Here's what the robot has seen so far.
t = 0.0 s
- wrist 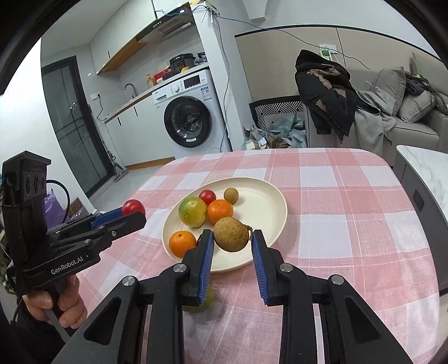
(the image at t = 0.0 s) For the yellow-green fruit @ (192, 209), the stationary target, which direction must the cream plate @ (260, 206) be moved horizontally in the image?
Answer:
Left
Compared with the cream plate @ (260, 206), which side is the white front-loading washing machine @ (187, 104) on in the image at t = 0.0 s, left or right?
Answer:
Left
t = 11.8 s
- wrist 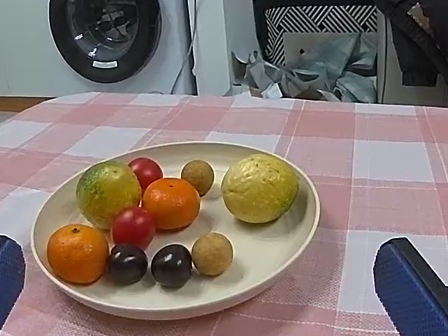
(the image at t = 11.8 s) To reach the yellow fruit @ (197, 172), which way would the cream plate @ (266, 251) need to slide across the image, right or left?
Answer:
Left
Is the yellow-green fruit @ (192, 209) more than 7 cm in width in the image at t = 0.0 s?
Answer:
No
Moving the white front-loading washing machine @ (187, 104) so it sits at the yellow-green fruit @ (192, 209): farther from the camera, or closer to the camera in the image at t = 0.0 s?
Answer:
Closer
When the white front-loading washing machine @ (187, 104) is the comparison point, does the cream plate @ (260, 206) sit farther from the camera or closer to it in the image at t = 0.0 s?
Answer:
Closer
